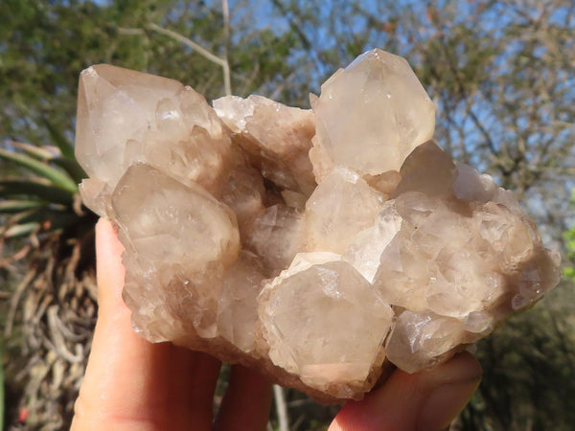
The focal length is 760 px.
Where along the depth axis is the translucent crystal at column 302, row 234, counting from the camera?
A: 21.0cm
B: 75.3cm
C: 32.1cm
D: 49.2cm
A
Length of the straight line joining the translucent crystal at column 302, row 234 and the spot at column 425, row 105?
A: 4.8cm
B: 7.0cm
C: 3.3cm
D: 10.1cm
A
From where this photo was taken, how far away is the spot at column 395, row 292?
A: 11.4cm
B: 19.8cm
B
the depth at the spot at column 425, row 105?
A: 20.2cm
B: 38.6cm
A
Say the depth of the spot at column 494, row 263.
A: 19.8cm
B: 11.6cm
A
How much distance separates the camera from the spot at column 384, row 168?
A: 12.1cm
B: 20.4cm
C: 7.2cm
B
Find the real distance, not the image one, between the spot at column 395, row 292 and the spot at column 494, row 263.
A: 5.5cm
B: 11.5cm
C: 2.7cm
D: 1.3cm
C
